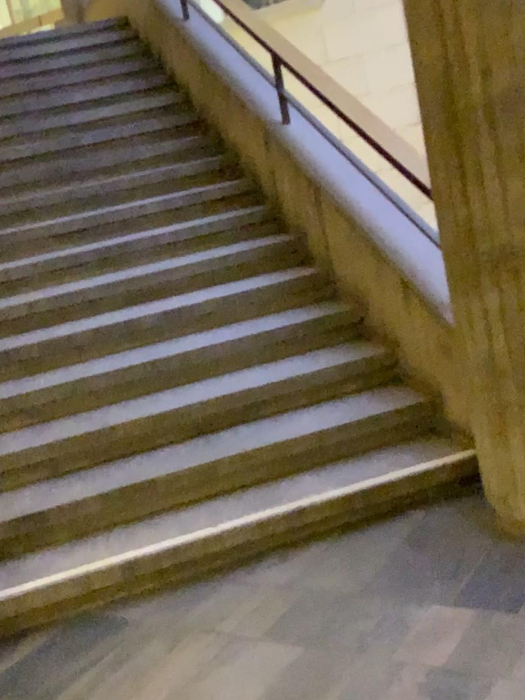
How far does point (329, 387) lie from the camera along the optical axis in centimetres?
413

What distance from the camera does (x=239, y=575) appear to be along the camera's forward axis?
10.9 feet

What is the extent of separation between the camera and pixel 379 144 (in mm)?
4000

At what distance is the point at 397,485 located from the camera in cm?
357

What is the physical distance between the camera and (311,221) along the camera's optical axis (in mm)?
4744

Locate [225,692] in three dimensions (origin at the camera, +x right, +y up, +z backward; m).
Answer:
(-0.10, -0.94, -2.61)

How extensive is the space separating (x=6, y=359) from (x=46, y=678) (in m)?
1.79

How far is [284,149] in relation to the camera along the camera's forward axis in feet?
16.2

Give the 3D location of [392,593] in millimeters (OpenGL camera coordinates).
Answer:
(403, -757, -2975)

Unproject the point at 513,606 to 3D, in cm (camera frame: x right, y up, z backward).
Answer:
(72, -74, -276)

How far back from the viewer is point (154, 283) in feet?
15.7

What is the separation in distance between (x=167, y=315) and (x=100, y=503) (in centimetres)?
121

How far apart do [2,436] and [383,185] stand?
6.48ft

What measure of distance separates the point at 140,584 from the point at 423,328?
1.50 m

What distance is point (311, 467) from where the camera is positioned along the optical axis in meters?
3.74

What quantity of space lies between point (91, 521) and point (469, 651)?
1.57 metres

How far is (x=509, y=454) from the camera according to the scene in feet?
10.3
